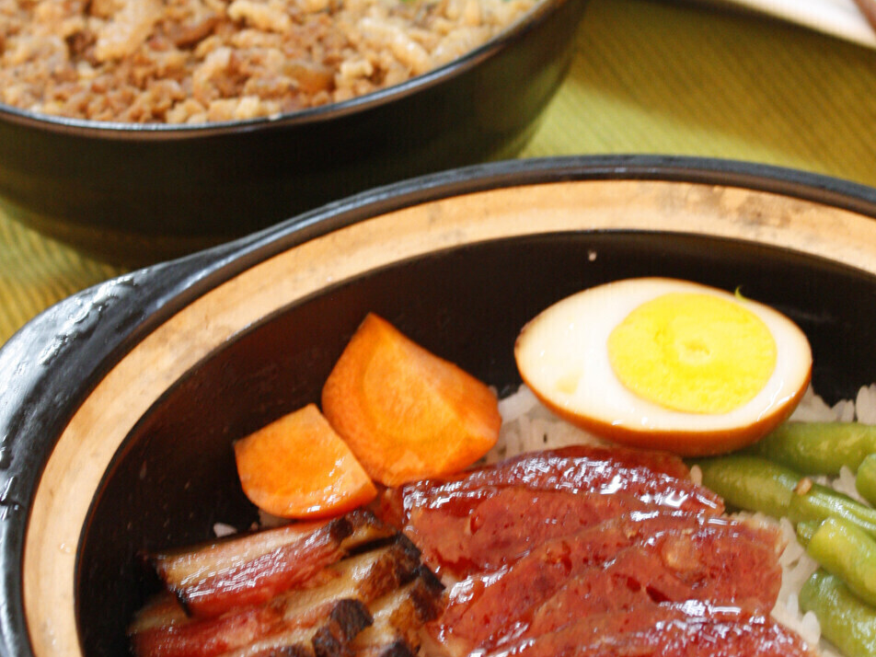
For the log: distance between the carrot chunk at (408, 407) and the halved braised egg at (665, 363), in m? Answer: 0.045m
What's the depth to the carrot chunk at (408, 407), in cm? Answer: 35.1cm
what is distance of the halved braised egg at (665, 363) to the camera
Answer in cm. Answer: 34.9cm
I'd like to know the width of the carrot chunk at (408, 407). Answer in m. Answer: 0.030m
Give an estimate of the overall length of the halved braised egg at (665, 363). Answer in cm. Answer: 5.1cm
